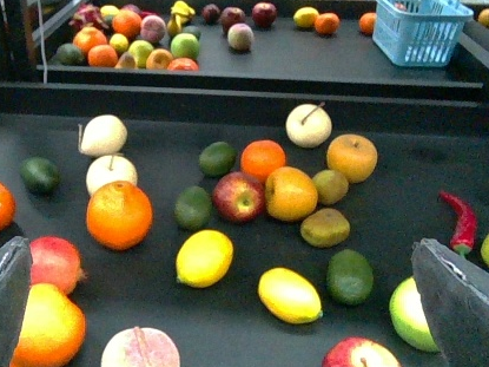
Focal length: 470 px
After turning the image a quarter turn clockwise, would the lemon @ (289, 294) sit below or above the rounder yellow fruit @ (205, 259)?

below

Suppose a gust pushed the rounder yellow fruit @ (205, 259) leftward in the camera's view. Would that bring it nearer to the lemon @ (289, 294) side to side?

no

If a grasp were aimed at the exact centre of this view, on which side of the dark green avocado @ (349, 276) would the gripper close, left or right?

left

